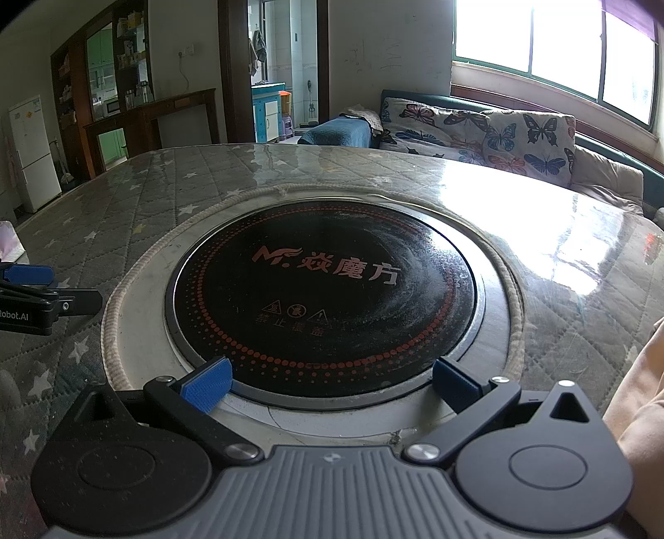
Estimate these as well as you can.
Depth-wise, of the spot at pixel (392,192) and the spot at pixel (532,78), the nearer is the spot at pixel (392,192).
In camera coordinates, the spot at pixel (296,52) has a depth of 334.8cm.
In the depth comparison of the spot at pixel (448,176) and the spot at pixel (353,374), the closer one is the spot at pixel (353,374).
Along the camera's viewing axis, the spot at pixel (496,189) is 39.3cm out.
